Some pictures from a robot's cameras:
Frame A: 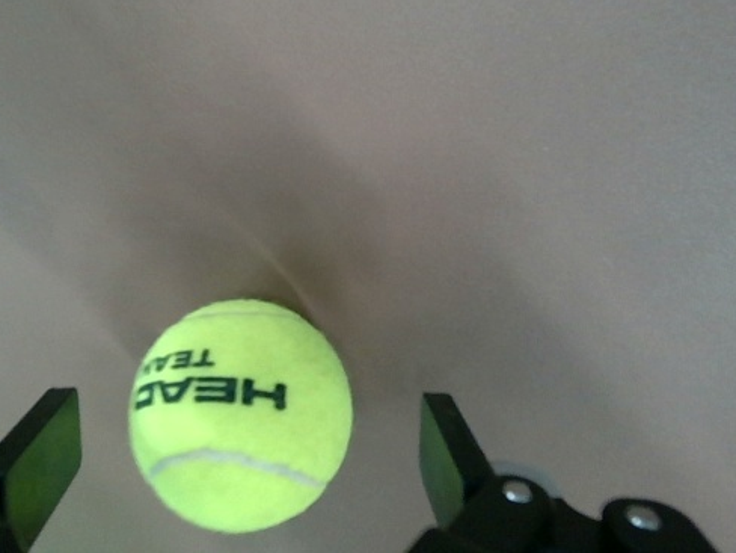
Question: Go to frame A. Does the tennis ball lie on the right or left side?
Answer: left

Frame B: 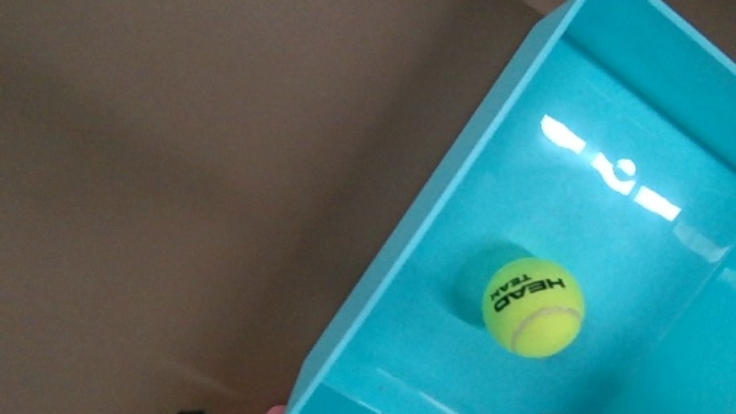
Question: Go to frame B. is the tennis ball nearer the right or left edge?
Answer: right

